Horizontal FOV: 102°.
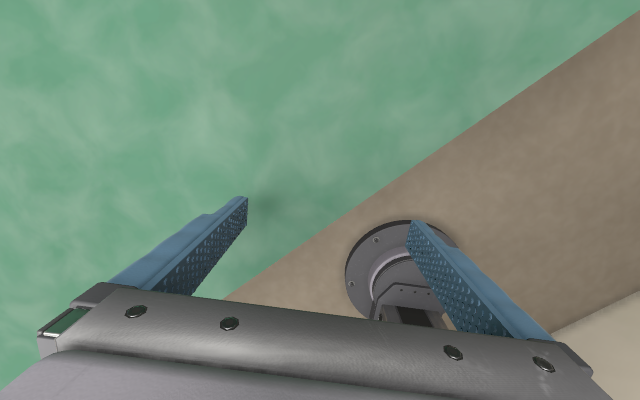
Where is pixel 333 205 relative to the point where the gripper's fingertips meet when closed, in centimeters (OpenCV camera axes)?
(0.6, -1.3, 2.8)

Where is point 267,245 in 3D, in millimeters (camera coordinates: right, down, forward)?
(-50, 44, 249)

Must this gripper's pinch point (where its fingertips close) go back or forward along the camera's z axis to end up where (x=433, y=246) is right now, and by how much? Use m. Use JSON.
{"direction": "back", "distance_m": 0.046}

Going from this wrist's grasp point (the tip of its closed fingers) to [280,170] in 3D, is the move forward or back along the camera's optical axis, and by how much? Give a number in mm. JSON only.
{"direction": "forward", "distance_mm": 20}

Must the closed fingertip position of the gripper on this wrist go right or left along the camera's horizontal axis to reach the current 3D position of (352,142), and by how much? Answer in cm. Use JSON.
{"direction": "right", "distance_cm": 2.1}

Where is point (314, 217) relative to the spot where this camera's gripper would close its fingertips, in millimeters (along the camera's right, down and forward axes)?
(-12, -2, 32)

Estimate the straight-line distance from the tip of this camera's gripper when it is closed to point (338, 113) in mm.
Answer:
89

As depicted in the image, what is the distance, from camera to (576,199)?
3.206 feet

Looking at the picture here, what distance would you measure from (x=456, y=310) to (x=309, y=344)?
97 millimetres

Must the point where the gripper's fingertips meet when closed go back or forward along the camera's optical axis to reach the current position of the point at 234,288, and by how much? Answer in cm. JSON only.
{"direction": "forward", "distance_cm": 5.7}

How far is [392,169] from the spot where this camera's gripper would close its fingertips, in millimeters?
74

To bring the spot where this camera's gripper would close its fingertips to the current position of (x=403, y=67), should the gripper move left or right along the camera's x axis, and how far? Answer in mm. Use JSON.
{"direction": "right", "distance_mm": 59}

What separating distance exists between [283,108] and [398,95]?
0.306ft

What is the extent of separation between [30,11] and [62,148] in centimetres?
10.3

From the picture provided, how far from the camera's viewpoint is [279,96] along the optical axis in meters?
0.210

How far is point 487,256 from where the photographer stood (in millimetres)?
1055

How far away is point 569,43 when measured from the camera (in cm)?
19.4

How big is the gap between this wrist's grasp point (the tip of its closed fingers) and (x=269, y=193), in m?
0.063

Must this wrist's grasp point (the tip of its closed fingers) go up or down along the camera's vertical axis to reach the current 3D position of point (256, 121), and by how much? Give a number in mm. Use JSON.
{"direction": "up", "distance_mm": 83}

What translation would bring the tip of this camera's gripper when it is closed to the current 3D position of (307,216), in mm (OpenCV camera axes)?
(-18, -3, 32)
